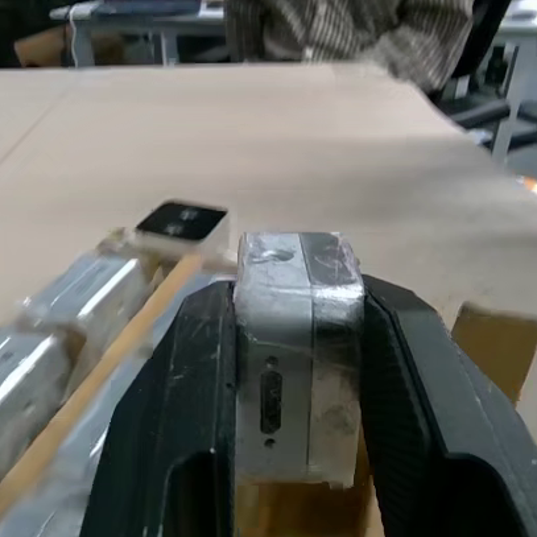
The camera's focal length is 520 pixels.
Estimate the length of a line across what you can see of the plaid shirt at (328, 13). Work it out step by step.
True size ≈ 50.4 cm
Edge pixels: (226, 13), (470, 13)
Apparent size = 470 - 226 = 244 px
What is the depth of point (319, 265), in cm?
9.5
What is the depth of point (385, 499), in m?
0.07
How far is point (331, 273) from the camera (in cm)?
9.3
